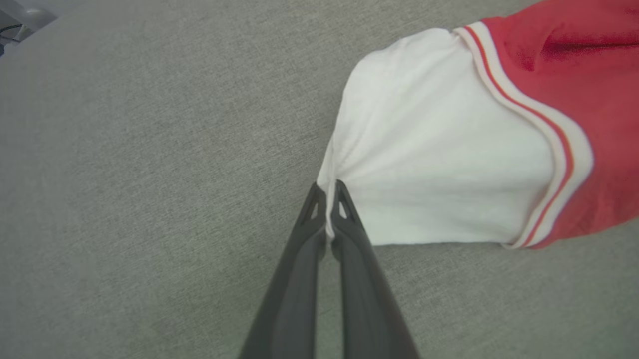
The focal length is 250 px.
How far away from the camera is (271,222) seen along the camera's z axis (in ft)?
0.472

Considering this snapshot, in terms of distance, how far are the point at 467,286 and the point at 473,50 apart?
0.139 m

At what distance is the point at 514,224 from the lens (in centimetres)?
13.4

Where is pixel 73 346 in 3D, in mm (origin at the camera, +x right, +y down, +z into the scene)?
(-152, 110, 140)

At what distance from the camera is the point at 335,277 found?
0.139 meters

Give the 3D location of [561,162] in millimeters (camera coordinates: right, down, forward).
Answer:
(127, -4, 121)

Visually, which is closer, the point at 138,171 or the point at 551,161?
the point at 551,161

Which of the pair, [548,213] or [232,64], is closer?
[548,213]

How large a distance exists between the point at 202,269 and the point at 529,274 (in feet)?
0.625

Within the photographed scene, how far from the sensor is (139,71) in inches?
6.73

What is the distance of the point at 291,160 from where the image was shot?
0.150 meters

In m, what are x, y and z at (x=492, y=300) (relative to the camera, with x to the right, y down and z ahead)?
(0.099, 0.074, 0.134)

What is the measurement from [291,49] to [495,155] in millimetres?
140

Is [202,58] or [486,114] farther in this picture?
[202,58]

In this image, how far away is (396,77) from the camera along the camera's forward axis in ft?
0.442

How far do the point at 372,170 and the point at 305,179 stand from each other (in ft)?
0.138

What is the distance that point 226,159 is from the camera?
0.152 m

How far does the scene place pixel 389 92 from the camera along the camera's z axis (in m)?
0.132

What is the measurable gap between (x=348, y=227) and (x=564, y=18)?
182 mm

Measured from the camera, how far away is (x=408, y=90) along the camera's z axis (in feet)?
0.442

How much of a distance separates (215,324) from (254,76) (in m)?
0.155
